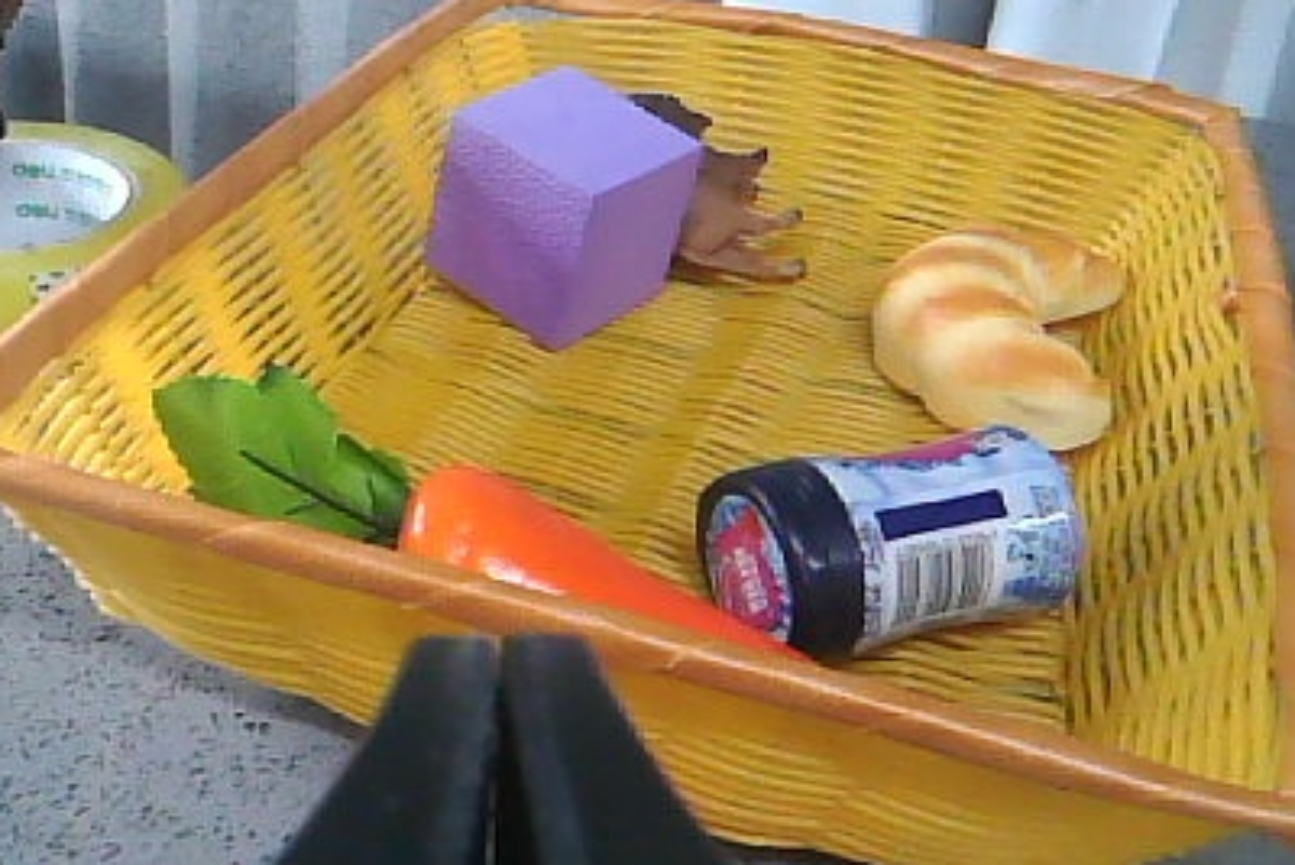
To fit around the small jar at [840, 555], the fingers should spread 4 cm.
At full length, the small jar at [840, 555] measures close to 9 cm.
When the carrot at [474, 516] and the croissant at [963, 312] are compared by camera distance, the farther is the croissant.
